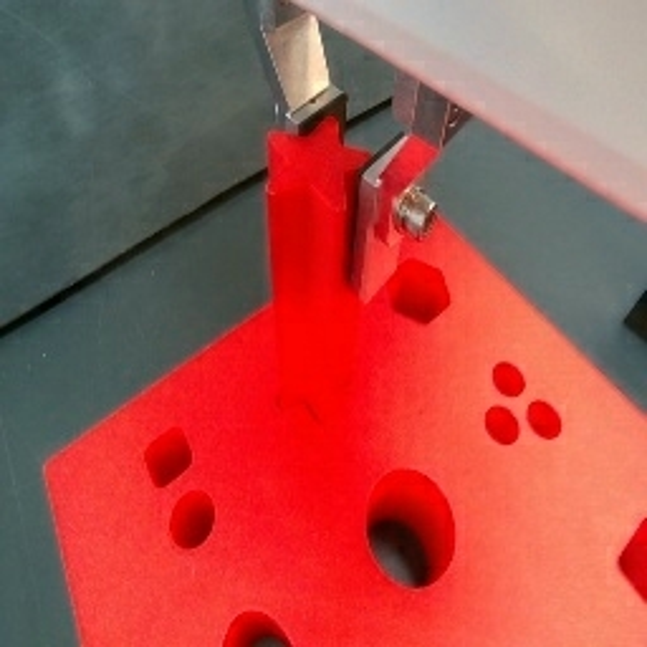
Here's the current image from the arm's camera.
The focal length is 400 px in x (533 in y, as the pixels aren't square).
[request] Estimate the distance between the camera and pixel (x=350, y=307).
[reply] 5.8 inches
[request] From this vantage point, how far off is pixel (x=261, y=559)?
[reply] 6.0 inches
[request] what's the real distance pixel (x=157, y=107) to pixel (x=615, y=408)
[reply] 12.5 inches
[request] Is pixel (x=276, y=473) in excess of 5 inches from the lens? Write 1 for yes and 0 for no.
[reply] 1
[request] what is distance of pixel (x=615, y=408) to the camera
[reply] 7.1 inches
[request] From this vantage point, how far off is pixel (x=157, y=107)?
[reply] 11.6 inches
